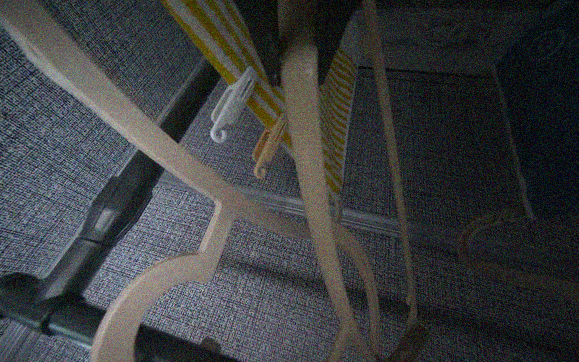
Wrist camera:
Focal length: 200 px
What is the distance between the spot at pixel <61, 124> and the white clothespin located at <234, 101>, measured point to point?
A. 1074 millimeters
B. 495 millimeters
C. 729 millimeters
B
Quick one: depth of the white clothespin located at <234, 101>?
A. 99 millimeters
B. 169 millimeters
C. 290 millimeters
B
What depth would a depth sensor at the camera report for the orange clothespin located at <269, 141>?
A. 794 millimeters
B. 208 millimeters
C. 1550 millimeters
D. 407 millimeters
B
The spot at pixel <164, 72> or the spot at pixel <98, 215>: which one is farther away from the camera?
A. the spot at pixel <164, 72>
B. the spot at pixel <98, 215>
A
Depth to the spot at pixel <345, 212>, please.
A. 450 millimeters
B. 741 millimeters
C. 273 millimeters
A
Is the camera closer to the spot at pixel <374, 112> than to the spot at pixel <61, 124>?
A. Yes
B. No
B
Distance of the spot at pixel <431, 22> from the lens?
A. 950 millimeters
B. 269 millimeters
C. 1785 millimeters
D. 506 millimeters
D
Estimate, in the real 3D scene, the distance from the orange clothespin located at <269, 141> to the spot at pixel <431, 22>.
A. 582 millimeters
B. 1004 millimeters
A
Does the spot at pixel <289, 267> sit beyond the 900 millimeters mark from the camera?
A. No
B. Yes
A
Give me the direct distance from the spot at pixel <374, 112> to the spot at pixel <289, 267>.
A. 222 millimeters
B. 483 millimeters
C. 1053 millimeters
B
